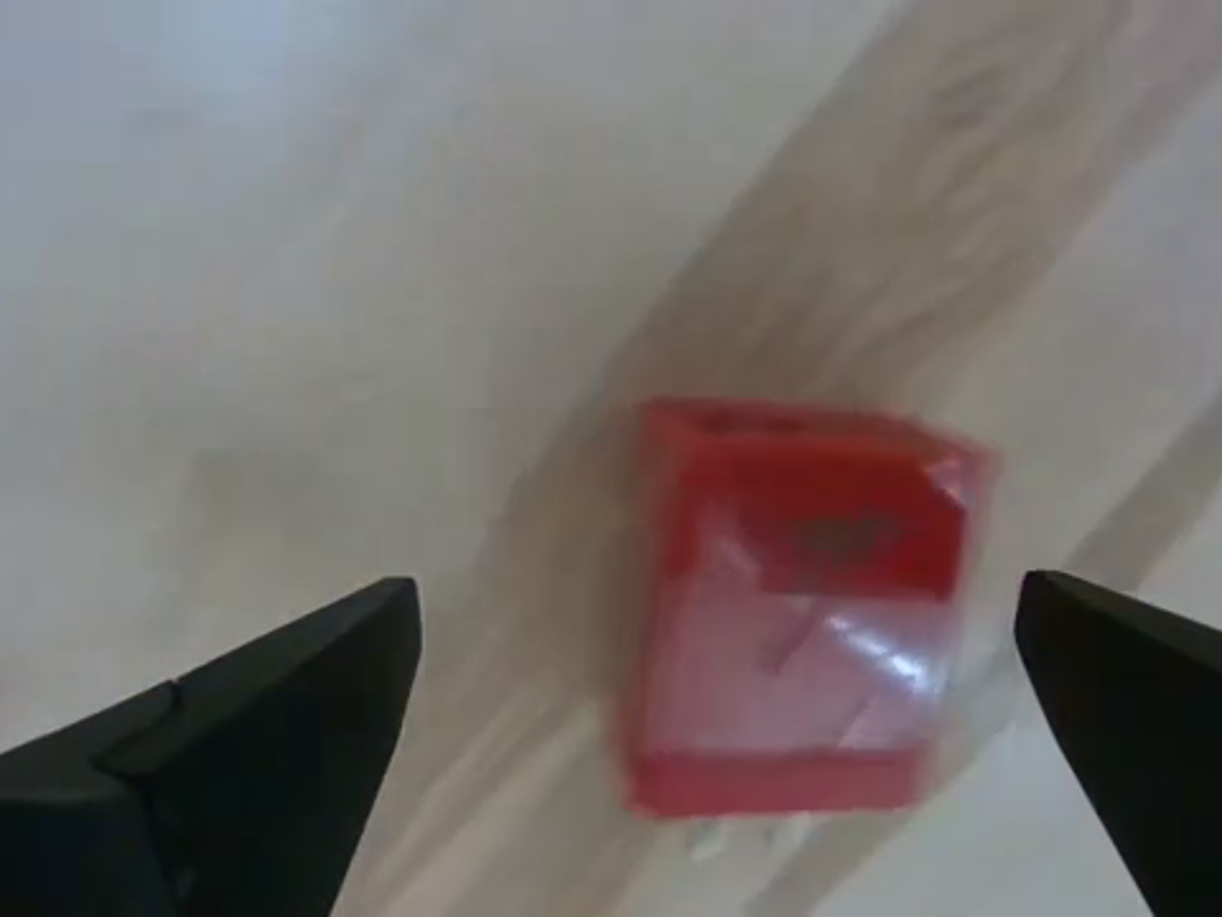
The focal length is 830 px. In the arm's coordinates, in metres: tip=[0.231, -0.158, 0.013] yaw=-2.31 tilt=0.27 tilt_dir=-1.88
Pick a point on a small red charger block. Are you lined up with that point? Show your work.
Small red charger block: at (815, 500)
Where the gripper would land: (730, 610)
Gap right in the image ≈ 0.011 m
Gap up in the image ≈ 0.015 m
Image right, in the arm's axes = (cos(yaw), sin(yaw)) = (cos(-2.31), sin(-2.31)) = (-0.674, -0.739)
Image up, in the arm's axes = (-sin(yaw), cos(yaw)) = (0.739, -0.674)
Move = gap right × image right + gap up × image up = 0.011 × (-0.674, -0.739) + 0.015 × (0.739, -0.674) = (0.004, -0.018) m
New position = tip + move = (0.231, -0.158) + (0.004, -0.018) = (0.235, -0.176) m
Length of the move = √(0.004² + (-0.018)²) = 0.018 m
Lined up (within 0.02 m)? 0.018 < 0.02, so yes
